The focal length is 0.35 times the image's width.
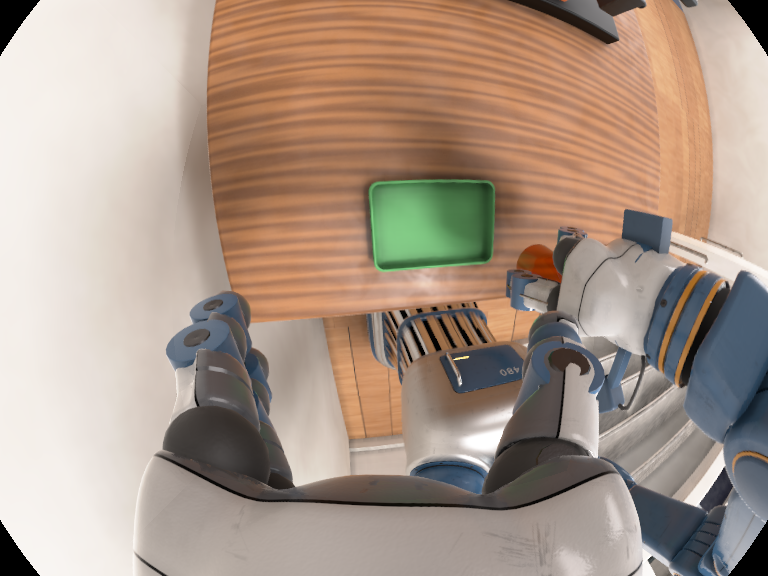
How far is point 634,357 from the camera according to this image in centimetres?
124.5

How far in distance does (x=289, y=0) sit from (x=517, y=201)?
1.160 feet

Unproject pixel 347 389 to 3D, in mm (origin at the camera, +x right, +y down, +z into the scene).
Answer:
(-203, 565, 1425)

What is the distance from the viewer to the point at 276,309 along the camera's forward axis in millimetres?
294

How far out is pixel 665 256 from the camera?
0.088 meters

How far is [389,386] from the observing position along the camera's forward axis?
1446 mm

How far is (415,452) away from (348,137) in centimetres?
50.4

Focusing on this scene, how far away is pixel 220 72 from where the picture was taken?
0.608 ft

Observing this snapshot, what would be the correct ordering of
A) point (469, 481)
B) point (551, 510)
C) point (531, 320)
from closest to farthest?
point (551, 510), point (469, 481), point (531, 320)

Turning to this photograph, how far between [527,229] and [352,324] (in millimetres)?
1064

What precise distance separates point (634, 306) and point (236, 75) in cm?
37.4

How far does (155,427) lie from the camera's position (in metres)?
0.162

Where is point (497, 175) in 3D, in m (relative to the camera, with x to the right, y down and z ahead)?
(0.125, -0.124, 0.262)

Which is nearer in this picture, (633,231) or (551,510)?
(551,510)

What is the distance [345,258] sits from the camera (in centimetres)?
28.1

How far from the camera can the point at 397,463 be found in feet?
4.738

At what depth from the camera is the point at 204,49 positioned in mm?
217

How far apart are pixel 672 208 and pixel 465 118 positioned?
2.523 metres

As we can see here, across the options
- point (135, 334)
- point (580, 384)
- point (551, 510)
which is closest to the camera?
point (551, 510)

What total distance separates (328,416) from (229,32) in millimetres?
1216

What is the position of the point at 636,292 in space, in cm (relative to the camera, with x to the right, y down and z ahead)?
(12.3, 0.2, 9.1)

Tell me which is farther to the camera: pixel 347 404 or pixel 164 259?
pixel 347 404

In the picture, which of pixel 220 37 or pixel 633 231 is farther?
pixel 220 37
